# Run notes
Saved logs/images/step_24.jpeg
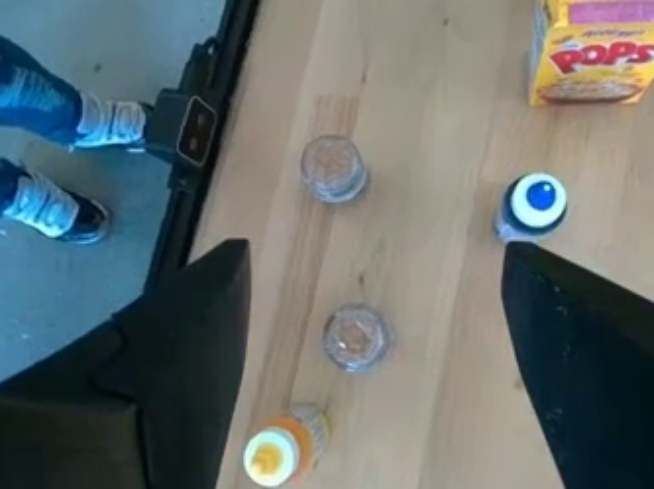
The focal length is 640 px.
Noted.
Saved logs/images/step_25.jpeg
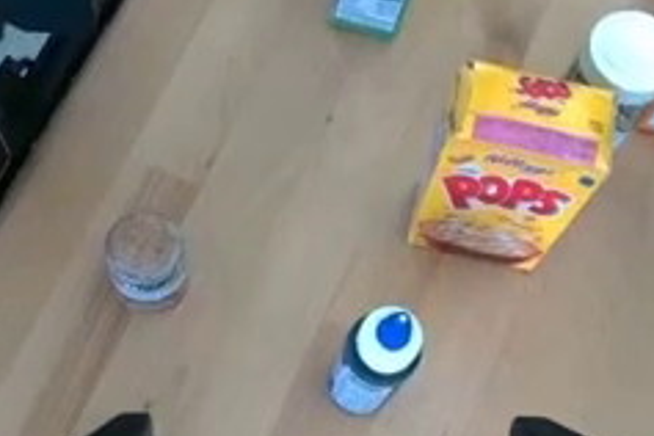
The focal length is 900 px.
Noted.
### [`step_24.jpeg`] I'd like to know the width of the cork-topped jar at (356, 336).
A grasp on the cork-topped jar at (356, 336) requires a jaw opening of about 40 mm.

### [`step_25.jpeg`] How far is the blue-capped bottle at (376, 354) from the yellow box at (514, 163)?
Measured point to point, the blue-capped bottle at (376, 354) and the yellow box at (514, 163) are 108 mm apart.

